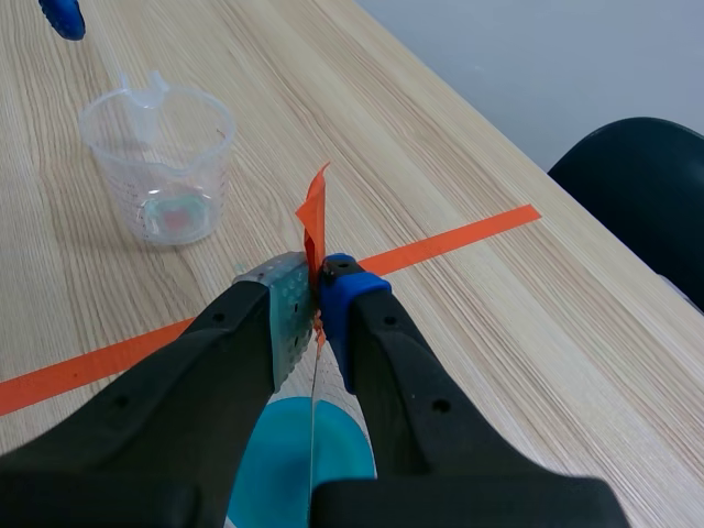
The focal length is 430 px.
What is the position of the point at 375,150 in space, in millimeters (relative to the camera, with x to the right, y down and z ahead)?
(18, -117, 451)

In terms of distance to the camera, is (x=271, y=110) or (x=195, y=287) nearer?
(x=195, y=287)

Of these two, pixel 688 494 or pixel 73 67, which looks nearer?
pixel 688 494

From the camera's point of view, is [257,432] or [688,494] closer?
[257,432]

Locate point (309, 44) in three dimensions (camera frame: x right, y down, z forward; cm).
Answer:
(-6.5, -28.7, 56.6)

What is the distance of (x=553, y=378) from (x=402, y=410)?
297mm

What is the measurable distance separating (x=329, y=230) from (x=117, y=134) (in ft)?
0.562

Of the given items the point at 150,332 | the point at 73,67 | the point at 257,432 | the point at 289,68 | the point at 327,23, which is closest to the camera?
the point at 257,432

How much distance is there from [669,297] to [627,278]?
1.67 inches

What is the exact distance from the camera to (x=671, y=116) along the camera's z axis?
0.887 m

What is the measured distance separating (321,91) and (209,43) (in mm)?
154

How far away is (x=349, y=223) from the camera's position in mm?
376

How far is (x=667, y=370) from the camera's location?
0.350 meters

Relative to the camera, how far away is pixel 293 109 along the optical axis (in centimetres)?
46.6

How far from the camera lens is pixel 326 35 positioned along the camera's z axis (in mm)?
591

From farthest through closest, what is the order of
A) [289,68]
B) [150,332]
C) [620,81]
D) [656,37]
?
[620,81] → [656,37] → [289,68] → [150,332]

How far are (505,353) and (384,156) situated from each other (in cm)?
23.2

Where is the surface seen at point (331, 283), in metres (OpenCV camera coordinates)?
(-0.007, 0.006, 0.116)

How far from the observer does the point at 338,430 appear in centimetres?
24.0

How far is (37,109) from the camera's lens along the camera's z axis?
38.6 centimetres

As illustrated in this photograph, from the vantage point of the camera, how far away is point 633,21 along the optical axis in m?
0.770

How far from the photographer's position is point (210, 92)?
0.454 m

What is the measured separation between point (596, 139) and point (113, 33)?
574 millimetres
